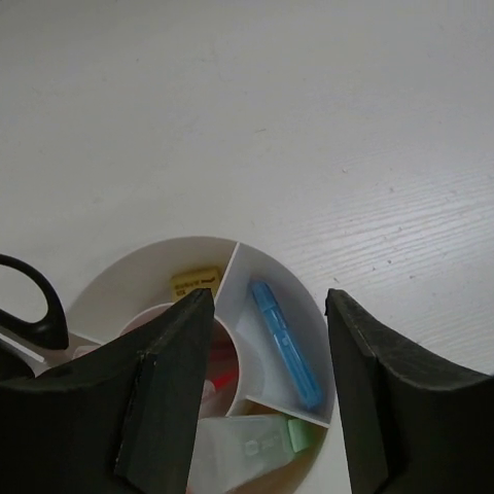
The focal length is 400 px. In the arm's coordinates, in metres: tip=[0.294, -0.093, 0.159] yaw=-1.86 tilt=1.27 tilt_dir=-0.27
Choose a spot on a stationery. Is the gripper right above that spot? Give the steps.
Stationery: pixel (284, 345)
Where the gripper would land: (281, 332)
Gap right in the image ~ 0.002 m
Gap up in the image ~ -0.007 m
Image right, in the arm's axes = (cos(yaw), sin(yaw)) = (cos(-1.86), sin(-1.86)) = (-0.285, -0.958)
Image up, in the arm's axes = (-sin(yaw), cos(yaw)) = (0.958, -0.285)
Move = gap right * image right + gap up * image up = 0.002 * (-0.285, -0.958) + (-0.007) * (0.958, -0.285) = (-0.007, 0.000) m
Goal = tip + move = (0.294, -0.093) + (-0.007, 0.000) = (0.287, -0.093) m
Length of the move = sqrt((-0.007)**2 + 0.000**2) = 0.007 m
Lined up (within 0.02 m)? 0.007 < 0.02, so yes
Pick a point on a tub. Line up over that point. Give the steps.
Tub: pixel (164, 250)
Where the gripper would land: (281, 332)
Gap right in the image ~ -0.064 m
Gap up in the image ~ 0.044 m
Image right, in the arm's axes = (cos(yaw), sin(yaw)) = (cos(-1.86), sin(-1.86)) = (-0.285, -0.958)
Image up, in the arm's axes = (-sin(yaw), cos(yaw)) = (0.958, -0.285)
Move = gap right * image right + gap up * image up = -0.064 * (-0.285, -0.958) + 0.044 * (0.958, -0.285) = (0.060, 0.049) m
Goal = tip + move = (0.294, -0.093) + (0.060, 0.049) = (0.354, -0.044) m
Length of the move = sqrt(0.060**2 + 0.049**2) = 0.077 m
Lined up before moving (within 0.02 m)? 0.077 >= 0.02, so no
